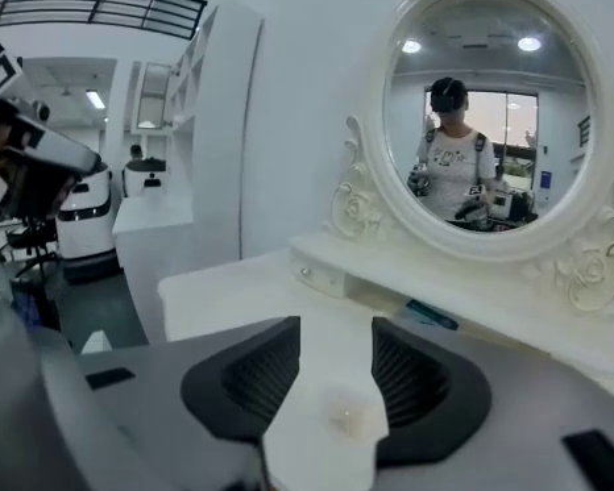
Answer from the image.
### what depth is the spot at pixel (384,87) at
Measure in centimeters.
35.4

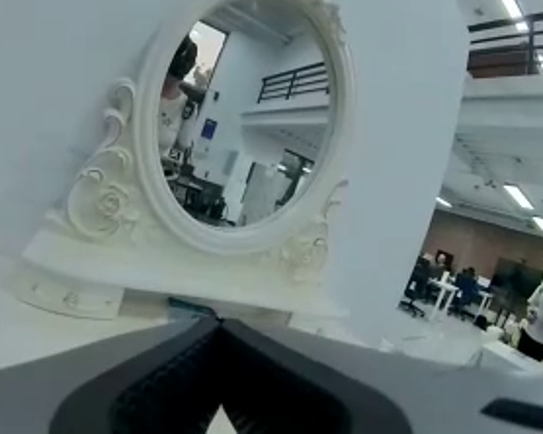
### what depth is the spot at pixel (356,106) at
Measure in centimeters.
75.2

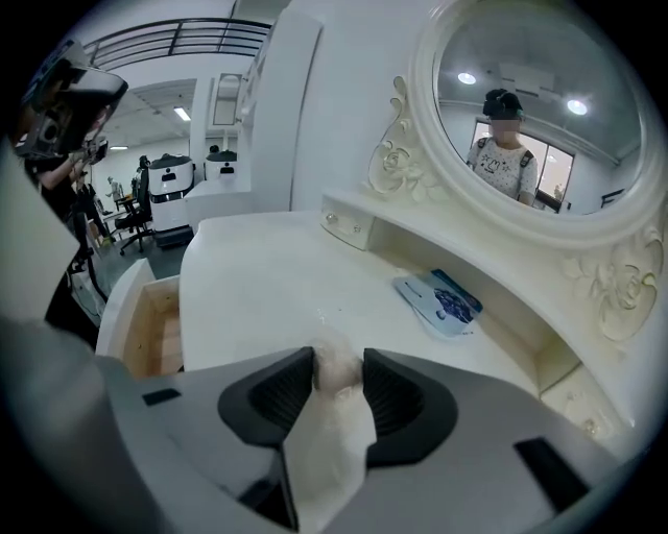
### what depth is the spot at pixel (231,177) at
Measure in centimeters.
148.5

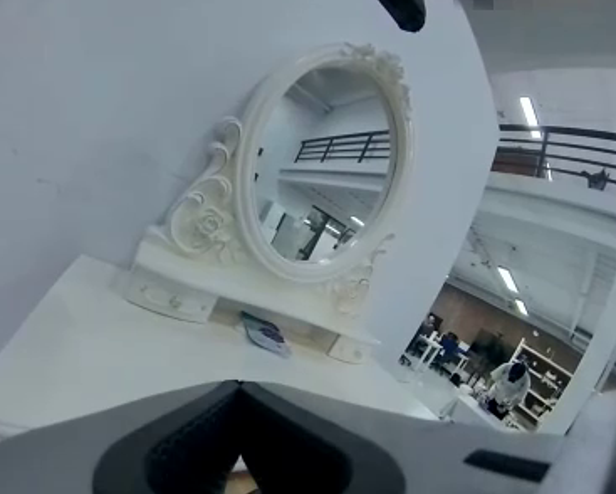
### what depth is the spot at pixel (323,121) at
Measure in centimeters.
65.9

